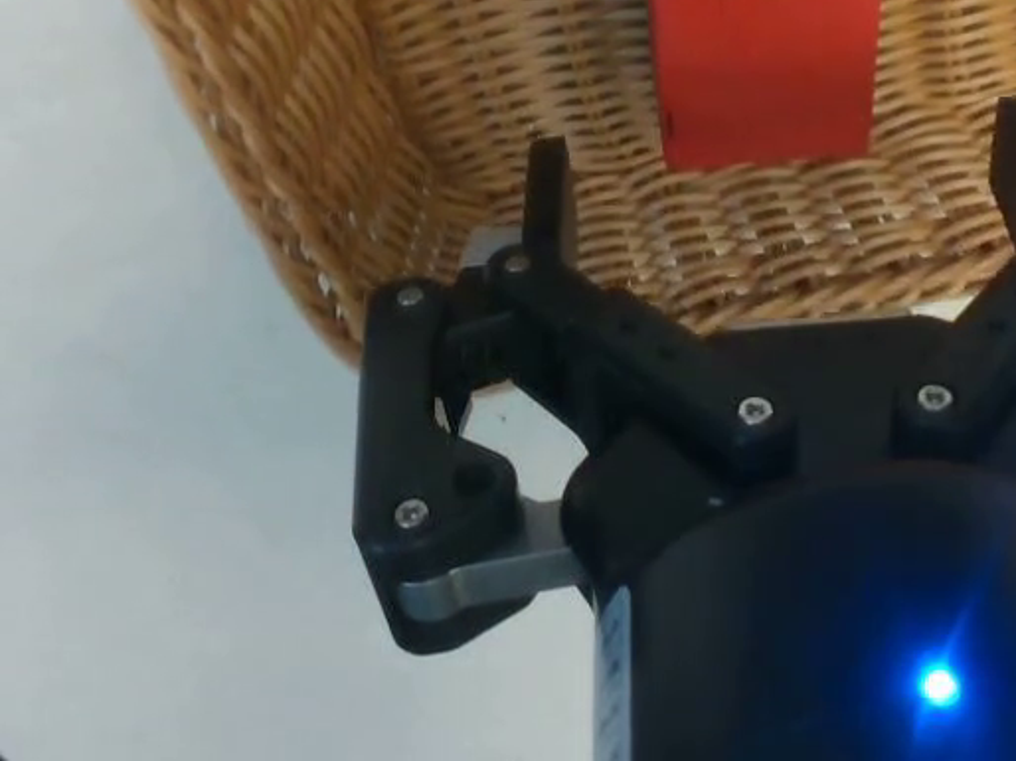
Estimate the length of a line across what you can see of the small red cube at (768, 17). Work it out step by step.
Physical size ≈ 5.0 cm
Edges: (651, 28), (880, 8)
Size in pixels = √((880 - 651)² + (28 - 8)²) = 230 px
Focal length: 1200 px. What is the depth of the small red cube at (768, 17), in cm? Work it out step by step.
Distance = focal length · physical size / size in pixels = 1200 · 5.0 / 230 = 26.1 cm
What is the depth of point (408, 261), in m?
0.330
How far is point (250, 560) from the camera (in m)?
0.476
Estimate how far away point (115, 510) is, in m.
0.452
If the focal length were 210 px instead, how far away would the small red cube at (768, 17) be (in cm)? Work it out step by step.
Distance = focal length · physical size / size in pixels = 210 · 5.0 / 230 = 4.6 cm
